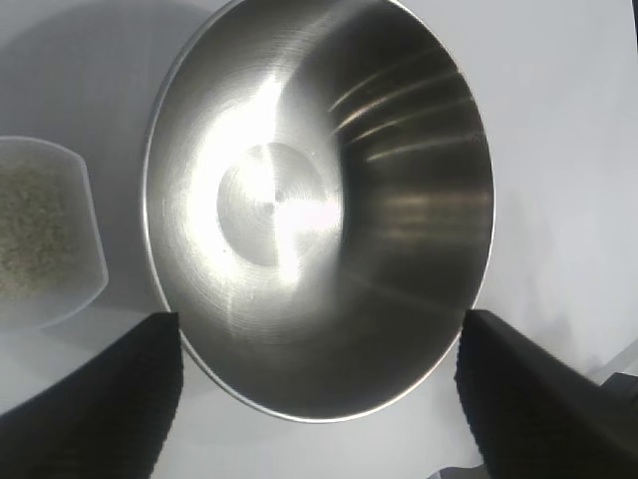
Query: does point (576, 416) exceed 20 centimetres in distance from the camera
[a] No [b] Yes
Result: a
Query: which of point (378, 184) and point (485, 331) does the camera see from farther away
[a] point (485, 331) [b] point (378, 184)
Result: b
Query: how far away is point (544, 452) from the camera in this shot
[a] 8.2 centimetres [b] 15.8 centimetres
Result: a
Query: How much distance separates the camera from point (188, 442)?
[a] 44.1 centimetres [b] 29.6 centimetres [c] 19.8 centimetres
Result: b
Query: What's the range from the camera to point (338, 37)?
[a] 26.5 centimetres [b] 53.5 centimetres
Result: a
